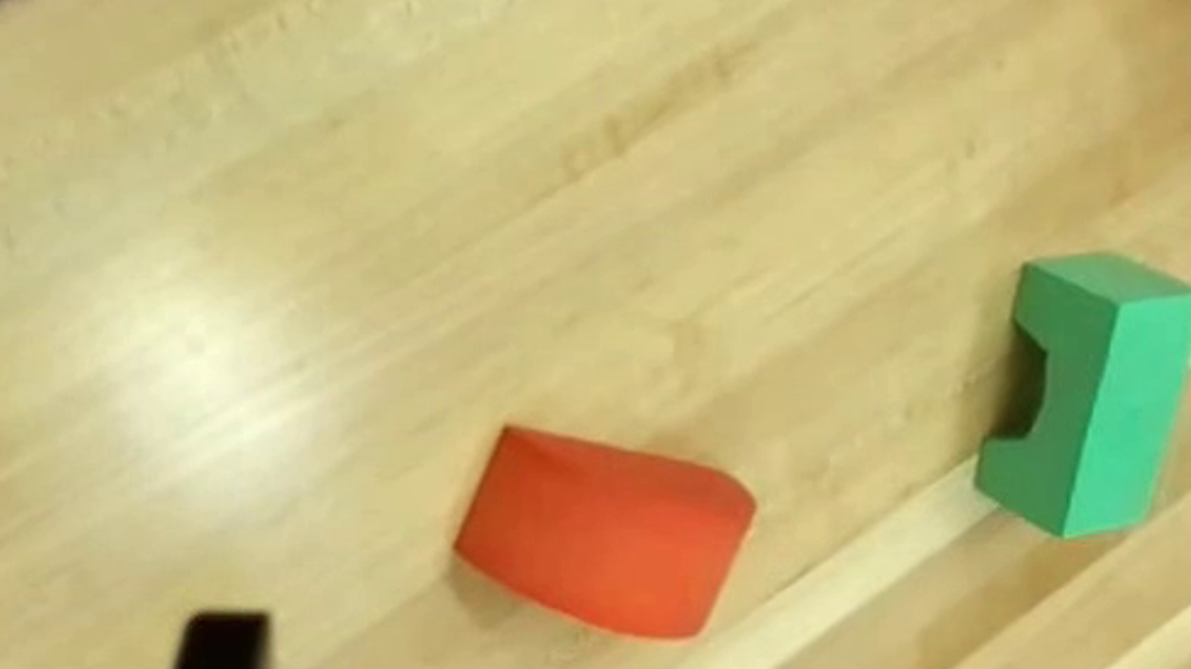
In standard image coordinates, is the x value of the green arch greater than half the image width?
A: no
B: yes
B
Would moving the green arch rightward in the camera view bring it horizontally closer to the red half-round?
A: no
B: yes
A
